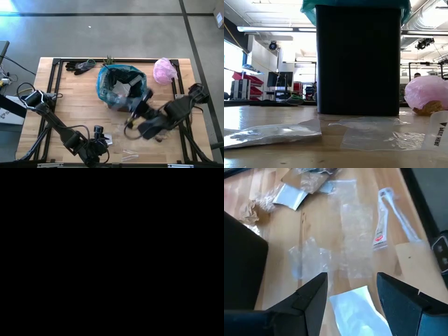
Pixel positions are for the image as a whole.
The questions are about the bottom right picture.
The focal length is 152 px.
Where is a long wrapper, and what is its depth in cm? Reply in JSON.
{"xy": [383, 229], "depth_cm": 27.8}
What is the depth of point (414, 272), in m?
0.24
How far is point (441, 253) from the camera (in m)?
0.21
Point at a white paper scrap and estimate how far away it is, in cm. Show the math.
Location: (357, 308)
Edge pixels: (336, 323), (377, 311)
Apparent size = sqrt((377 - 336)**2 + (323 - 311)**2) = 43 px
Real size ~ 6.8 cm
Distance from the camera = focal length * real size / apparent size = 152 * 6.8 / 43 = 24.0 cm
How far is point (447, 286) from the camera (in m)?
0.22
